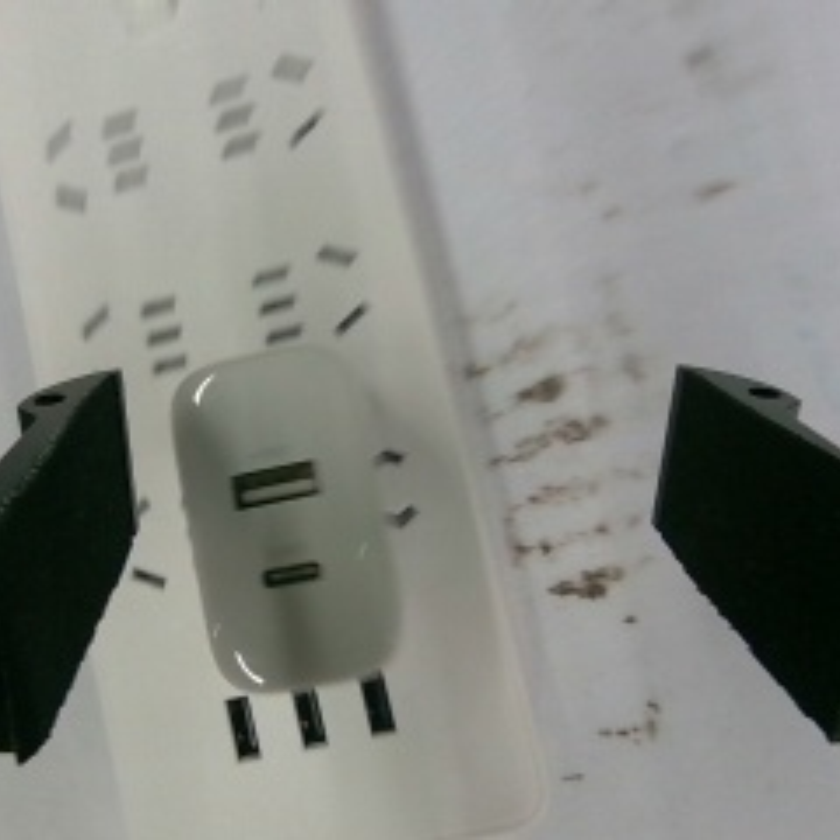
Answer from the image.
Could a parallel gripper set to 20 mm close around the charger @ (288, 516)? No.
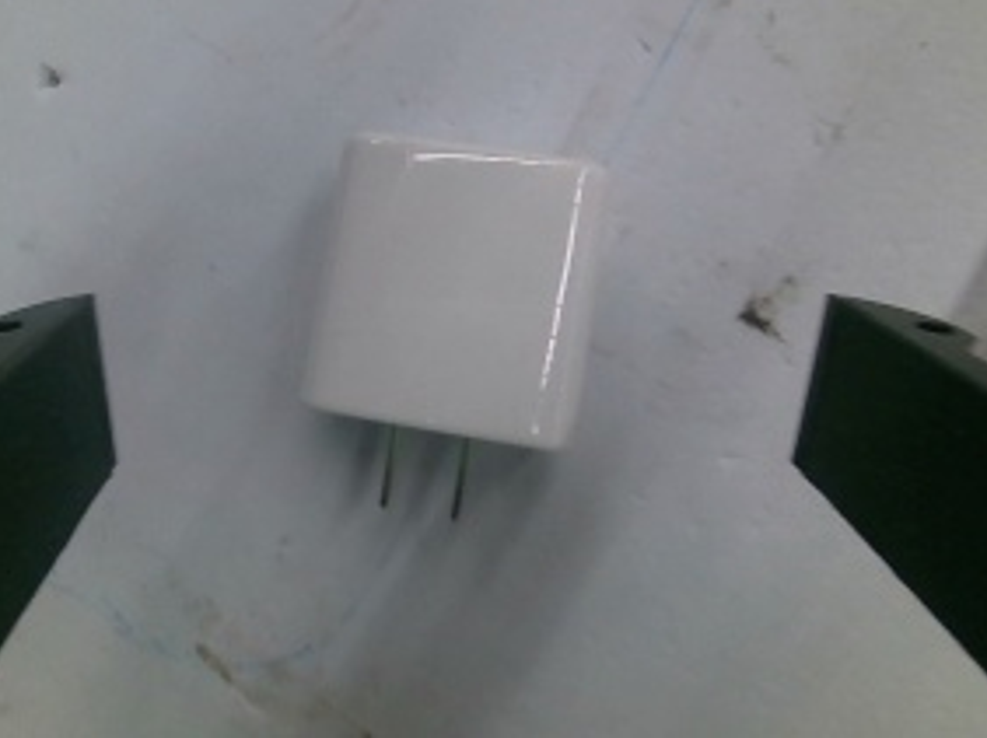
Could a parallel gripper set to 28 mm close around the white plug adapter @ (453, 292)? No.
